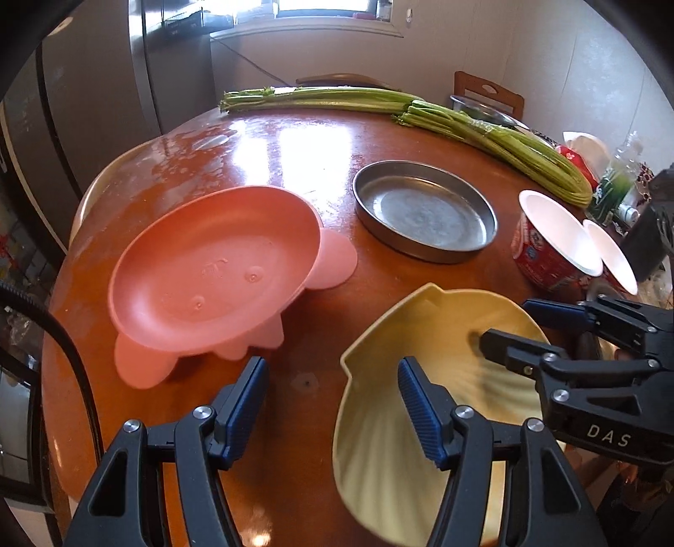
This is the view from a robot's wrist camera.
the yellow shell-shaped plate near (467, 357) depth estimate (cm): 14.2
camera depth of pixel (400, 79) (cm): 93.1
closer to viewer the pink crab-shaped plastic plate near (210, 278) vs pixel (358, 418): pixel (358, 418)
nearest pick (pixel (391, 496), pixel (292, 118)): pixel (391, 496)
